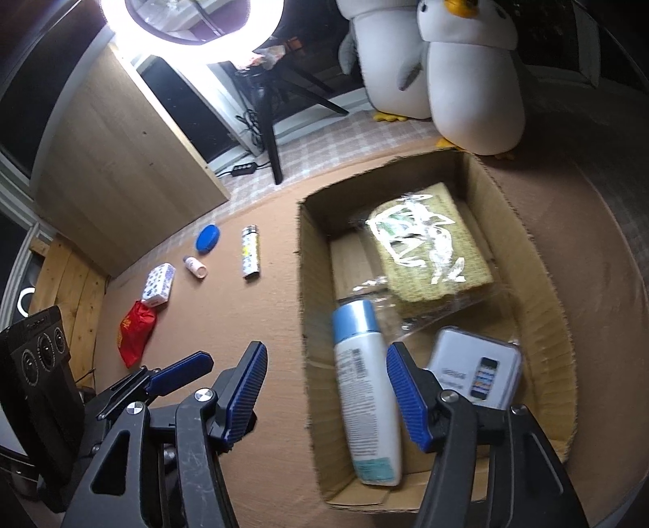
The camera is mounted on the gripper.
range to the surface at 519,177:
20.5 centimetres
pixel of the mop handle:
Not visible
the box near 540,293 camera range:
12.4 centimetres
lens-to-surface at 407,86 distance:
21.6 centimetres
